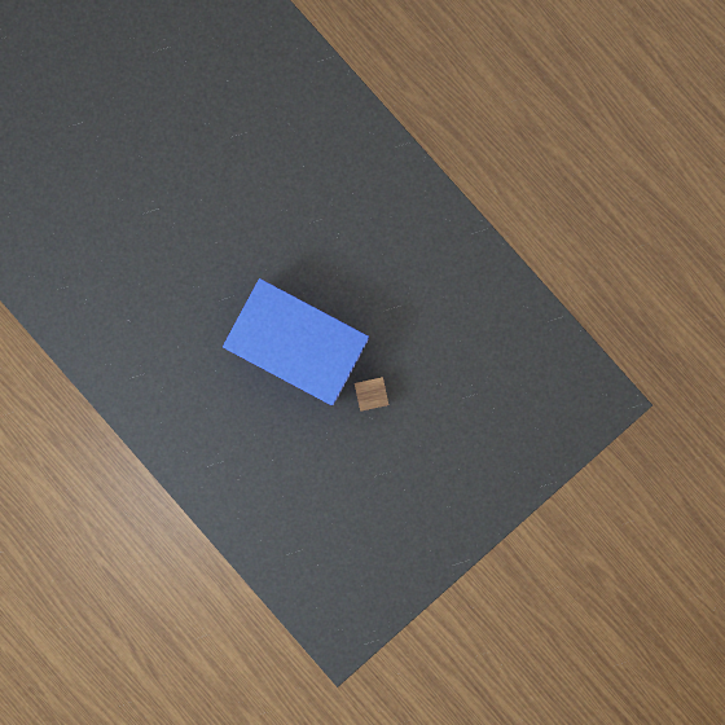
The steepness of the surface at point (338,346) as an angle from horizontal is 0°.
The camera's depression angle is 88°.
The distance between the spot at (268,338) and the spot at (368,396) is 0.151 meters.
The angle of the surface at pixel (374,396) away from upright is 90°.
